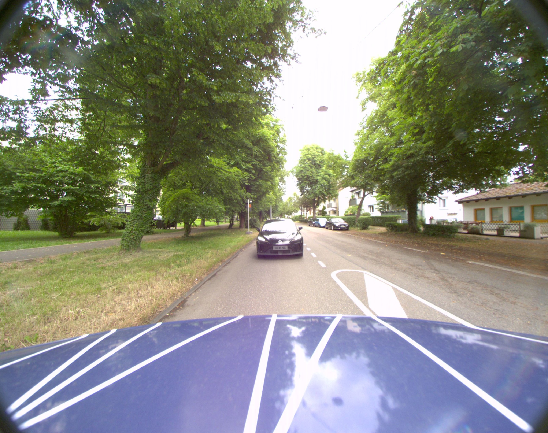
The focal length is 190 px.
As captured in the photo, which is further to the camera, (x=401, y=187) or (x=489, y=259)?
(x=401, y=187)

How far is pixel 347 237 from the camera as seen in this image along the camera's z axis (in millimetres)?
14706

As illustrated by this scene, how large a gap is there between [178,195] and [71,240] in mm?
8725

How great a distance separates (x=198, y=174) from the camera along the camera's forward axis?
871cm

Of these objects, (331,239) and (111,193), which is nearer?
(331,239)

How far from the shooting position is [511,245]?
31.5 ft

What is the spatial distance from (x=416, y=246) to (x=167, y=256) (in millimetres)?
11965

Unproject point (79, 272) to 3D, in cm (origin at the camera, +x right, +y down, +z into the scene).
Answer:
(-503, 138, 495)

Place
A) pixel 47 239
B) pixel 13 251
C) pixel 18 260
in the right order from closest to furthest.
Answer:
pixel 18 260 → pixel 13 251 → pixel 47 239

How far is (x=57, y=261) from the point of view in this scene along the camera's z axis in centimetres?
650

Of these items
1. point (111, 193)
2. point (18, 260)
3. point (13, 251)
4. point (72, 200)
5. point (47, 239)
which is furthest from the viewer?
point (111, 193)

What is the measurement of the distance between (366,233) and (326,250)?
10434 millimetres

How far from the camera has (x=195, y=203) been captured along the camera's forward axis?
11.0 metres

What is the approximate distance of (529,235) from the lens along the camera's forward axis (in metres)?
10.9

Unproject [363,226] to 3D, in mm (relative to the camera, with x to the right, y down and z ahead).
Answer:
(9409, 807, 20578)

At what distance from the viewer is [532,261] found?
667 centimetres

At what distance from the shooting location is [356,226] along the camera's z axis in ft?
72.0

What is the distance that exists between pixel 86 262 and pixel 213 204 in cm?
536

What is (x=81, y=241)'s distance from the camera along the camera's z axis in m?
12.3

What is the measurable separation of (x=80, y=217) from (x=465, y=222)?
2973 cm

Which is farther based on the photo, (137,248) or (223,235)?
(223,235)

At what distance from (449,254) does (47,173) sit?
1988 centimetres

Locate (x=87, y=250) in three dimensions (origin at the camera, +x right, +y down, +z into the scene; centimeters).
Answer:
(-844, 141, 865)
